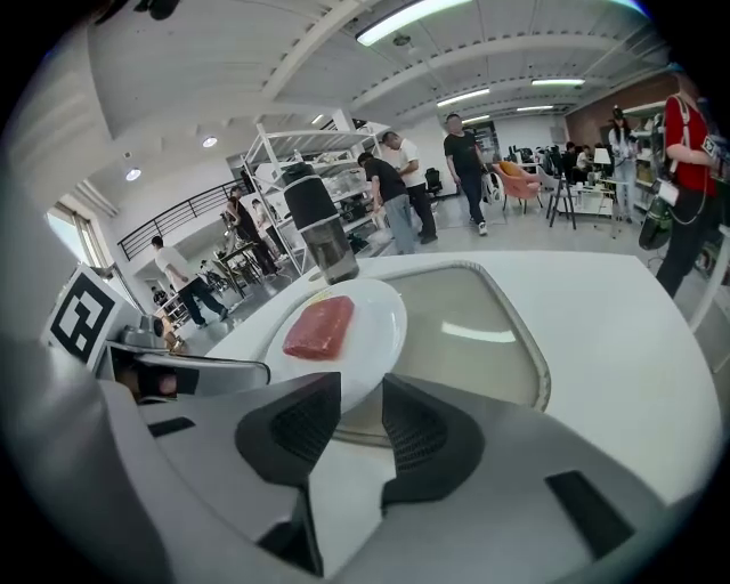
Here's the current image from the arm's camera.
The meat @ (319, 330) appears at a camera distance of 0.13 meters.
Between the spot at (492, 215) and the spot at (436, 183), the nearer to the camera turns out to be the spot at (492, 215).
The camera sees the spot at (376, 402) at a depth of 0.14 meters.
